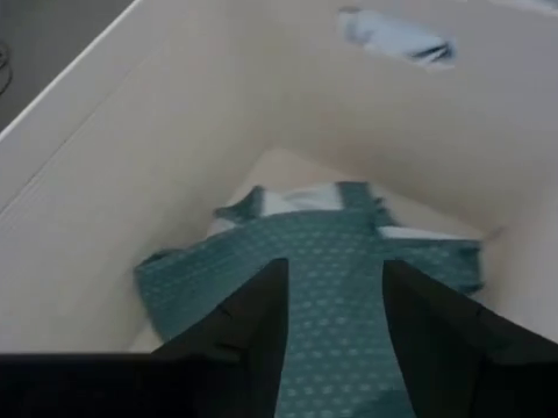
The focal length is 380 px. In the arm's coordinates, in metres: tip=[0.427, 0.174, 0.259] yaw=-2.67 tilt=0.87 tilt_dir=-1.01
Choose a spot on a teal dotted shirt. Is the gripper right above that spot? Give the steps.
Teal dotted shirt: pixel (323, 251)
Going straight down, the gripper lands at: (343, 353)
Error right in the image: about -0.011 m
Error up in the image: about 0.067 m
Image right, in the arm's axes = (cos(yaw), sin(yaw)) = (cos(-2.67), sin(-2.67)) = (-0.891, -0.454)
Image up, in the arm's axes = (-sin(yaw), cos(yaw)) = (0.454, -0.891)
Move = error right * image right + error up * image up = -0.011 * (-0.891, -0.454) + 0.067 * (0.454, -0.891) = (0.040, -0.055) m
New position = tip + move = (0.427, 0.174) + (0.040, -0.055) = (0.467, 0.119) m
Distance to move = sqrt(0.040^2 + (-0.055)^2) = 0.068 m
Lined up (within 0.02 m)? 0.068 >= 0.02, so no
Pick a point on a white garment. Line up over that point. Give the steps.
White garment: pixel (300, 200)
Going straight down, the gripper lands at: (343, 353)
Error right in the image: about -0.029 m
Error up in the image: about 0.120 m
Image right, in the arm's axes = (cos(yaw), sin(yaw)) = (cos(-2.67), sin(-2.67)) = (-0.891, -0.454)
Image up, in the arm's axes = (-sin(yaw), cos(yaw)) = (0.454, -0.891)
Move = error right * image right + error up * image up = -0.029 * (-0.891, -0.454) + 0.120 * (0.454, -0.891) = (0.080, -0.094) m
New position = tip + move = (0.427, 0.174) + (0.080, -0.094) = (0.507, 0.080) m
Distance to move = sqrt(0.080^2 + (-0.094)^2) = 0.123 m
Lined up before the move (within 0.02 m)? 0.123 >= 0.02, so no
